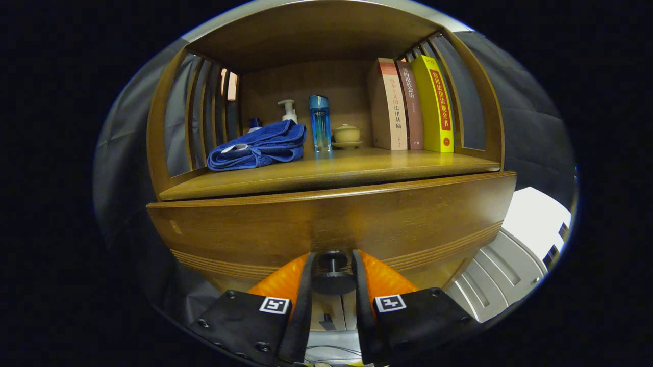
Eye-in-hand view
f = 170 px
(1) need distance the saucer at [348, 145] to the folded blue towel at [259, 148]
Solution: The distance is about 24.7 centimeters.
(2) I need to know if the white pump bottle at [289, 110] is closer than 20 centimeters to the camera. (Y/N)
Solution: N
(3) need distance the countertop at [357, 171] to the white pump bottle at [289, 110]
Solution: Best guess: 38.6 centimeters.
